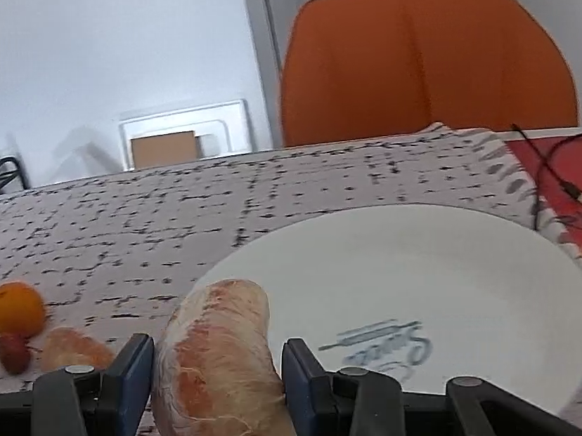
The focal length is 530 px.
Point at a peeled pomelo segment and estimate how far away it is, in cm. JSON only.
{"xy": [226, 390], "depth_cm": 11.2}
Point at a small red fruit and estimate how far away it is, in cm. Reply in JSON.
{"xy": [13, 352], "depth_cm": 29.5}
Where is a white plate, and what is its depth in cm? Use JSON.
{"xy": [487, 264], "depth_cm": 26.3}
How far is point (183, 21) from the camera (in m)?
1.681
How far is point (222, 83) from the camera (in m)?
1.752
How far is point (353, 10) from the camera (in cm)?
75.8
